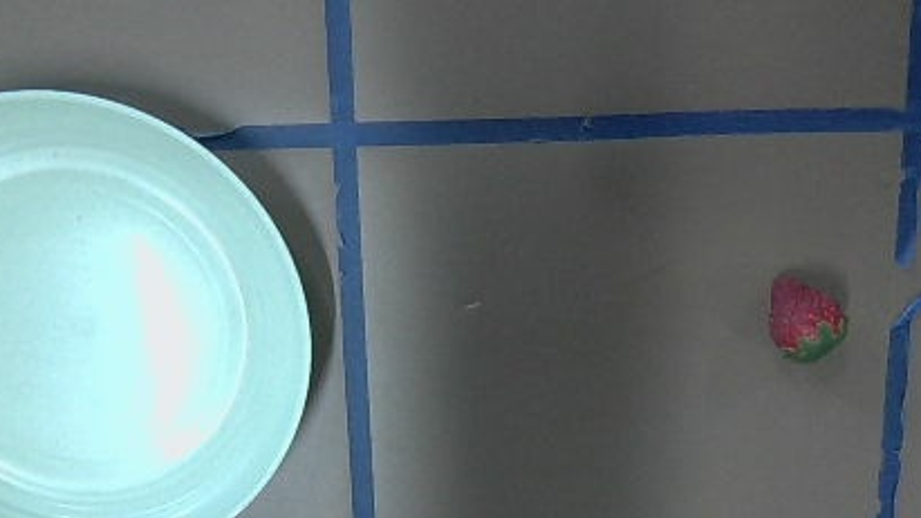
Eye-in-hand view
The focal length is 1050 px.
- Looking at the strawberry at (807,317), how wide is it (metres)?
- 0.031 meters.
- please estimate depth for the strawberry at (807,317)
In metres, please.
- 0.426 meters.
